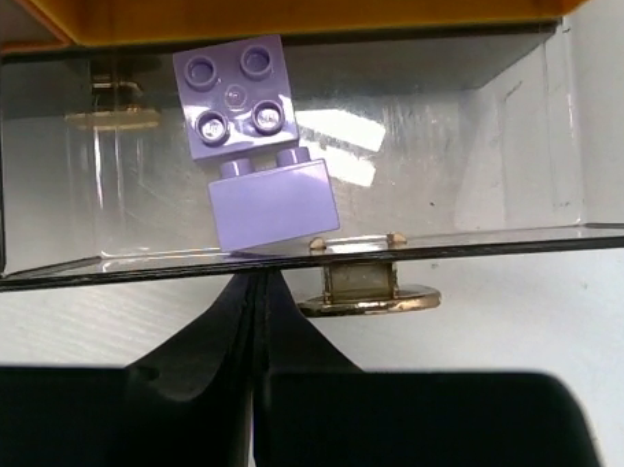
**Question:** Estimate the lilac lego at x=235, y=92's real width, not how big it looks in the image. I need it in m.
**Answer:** 0.030m

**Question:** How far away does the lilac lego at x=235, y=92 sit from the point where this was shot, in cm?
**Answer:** Close to 15.0cm.

